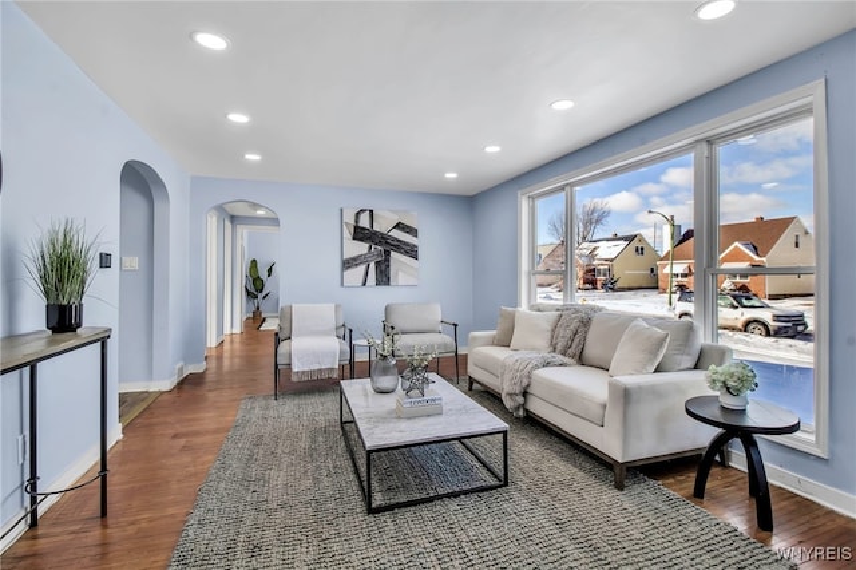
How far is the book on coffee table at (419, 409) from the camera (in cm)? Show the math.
Edges: (396, 409), (443, 408)
Real size ≈ 27.5 cm
Size in the image = √((443 − 396)² + (409 − 408)²) = 47 px
Focal length ≈ 400 px
Distance = focal length × real size / size in the image = 400 × 27.5 / 47 = 234.0 cm
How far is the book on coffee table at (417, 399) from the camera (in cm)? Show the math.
Edges: (396, 401), (442, 401)
Real size ≈ 27.2 cm
Size in the image = 442 − 396 = 46 px
Distance = focal length × real size / size in the image = 400 × 27.2 / 46 = 236.5 cm
